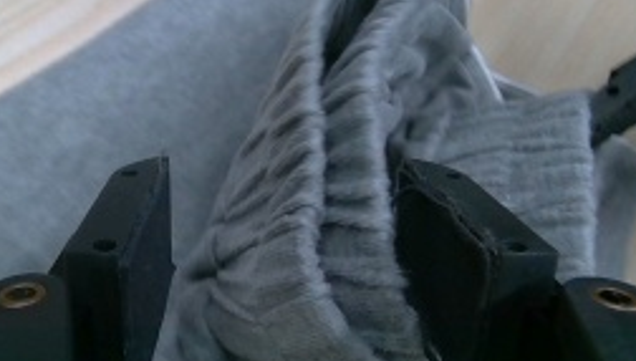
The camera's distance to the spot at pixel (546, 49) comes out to 12 inches.
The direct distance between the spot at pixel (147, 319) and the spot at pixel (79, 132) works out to 3 inches.
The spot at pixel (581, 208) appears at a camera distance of 6 inches.
